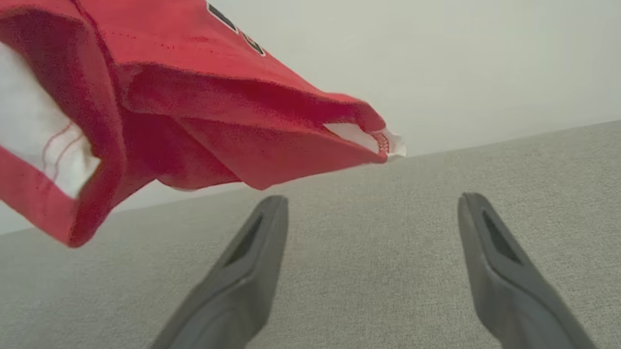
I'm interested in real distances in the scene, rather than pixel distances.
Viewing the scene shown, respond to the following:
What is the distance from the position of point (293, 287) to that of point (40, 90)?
21.4 cm

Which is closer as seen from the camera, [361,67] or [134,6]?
[134,6]

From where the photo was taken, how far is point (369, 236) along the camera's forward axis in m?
0.360

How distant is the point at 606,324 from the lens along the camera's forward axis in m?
0.215

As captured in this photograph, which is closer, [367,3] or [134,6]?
[134,6]

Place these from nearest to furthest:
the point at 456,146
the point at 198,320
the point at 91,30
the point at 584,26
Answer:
the point at 198,320 → the point at 91,30 → the point at 584,26 → the point at 456,146

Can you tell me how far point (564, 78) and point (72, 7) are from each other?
59.8cm

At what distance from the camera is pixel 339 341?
0.269m

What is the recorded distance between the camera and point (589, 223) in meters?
0.291

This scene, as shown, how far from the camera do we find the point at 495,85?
58.7cm

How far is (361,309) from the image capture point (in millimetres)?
287

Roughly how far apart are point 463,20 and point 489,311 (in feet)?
1.855

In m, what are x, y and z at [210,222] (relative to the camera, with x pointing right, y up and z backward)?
(-0.105, -0.052, -0.479)

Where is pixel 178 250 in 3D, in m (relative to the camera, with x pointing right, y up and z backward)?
(-0.126, -0.074, -0.439)

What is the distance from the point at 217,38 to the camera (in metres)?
0.174

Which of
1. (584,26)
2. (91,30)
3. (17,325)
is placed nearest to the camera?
(91,30)

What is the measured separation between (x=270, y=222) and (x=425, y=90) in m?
0.556

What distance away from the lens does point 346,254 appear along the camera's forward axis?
34.7 centimetres

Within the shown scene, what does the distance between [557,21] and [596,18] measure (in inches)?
2.06

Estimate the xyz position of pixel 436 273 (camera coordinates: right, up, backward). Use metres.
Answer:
(0.090, -0.071, -0.294)

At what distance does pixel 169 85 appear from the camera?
6.77 inches

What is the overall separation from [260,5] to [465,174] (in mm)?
378

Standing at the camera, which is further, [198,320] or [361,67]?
[361,67]
